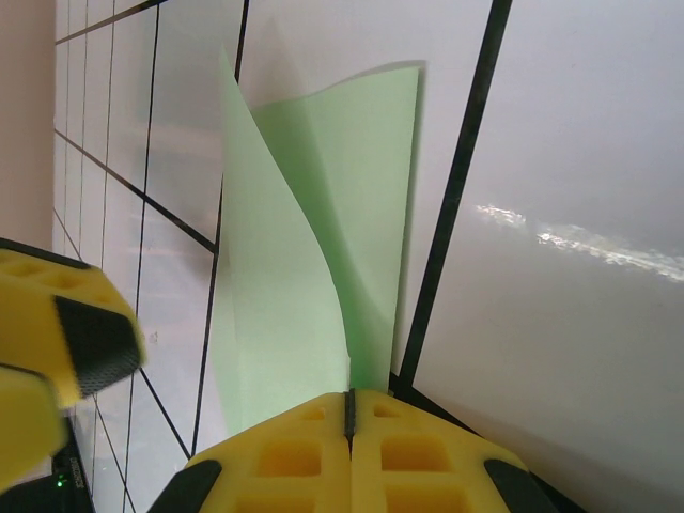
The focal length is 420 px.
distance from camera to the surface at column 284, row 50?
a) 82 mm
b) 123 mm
b)

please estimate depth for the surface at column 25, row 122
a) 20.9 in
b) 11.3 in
a)

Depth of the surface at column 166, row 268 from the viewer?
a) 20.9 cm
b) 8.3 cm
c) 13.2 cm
a)

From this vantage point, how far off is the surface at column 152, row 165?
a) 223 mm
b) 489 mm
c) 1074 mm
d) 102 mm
a)

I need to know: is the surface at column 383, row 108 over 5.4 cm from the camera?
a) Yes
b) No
a)

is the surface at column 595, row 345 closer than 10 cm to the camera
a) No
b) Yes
b)

